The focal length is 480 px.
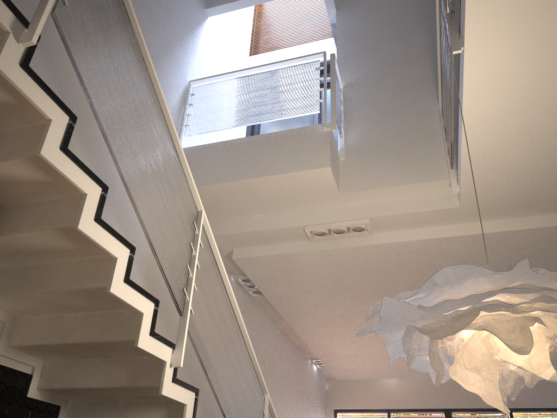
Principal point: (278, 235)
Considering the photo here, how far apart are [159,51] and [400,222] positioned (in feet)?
9.53

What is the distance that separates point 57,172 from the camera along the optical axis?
6.81 ft

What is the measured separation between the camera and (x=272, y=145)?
459 centimetres

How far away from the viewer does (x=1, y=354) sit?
8.63 ft

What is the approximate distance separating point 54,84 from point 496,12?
2.82 metres

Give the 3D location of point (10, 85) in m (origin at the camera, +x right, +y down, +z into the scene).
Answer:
(-1.04, -0.58, 1.87)

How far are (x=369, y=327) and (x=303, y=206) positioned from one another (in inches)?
114

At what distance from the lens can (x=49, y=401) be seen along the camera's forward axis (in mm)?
2915

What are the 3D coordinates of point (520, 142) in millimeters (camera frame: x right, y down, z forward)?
(1804, -693, 3586)

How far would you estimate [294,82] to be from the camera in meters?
4.84

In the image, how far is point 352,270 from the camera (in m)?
5.35

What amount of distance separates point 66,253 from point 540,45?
9.52 feet

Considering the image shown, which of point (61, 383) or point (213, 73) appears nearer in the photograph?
point (61, 383)

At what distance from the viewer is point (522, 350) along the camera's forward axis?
1.65m

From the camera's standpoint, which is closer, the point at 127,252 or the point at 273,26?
the point at 127,252

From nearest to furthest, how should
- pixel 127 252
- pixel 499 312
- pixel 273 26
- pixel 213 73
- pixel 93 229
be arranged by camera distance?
pixel 499 312
pixel 93 229
pixel 127 252
pixel 213 73
pixel 273 26

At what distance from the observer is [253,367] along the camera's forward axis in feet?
12.1

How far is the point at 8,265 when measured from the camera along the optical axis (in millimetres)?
2541

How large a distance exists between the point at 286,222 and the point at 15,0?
2.86 meters

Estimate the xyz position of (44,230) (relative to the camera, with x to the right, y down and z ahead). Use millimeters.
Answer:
(-1058, -23, 2181)

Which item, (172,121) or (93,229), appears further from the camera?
(172,121)

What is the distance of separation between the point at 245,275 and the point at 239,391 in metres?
2.58

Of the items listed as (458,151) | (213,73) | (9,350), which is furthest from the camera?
(213,73)
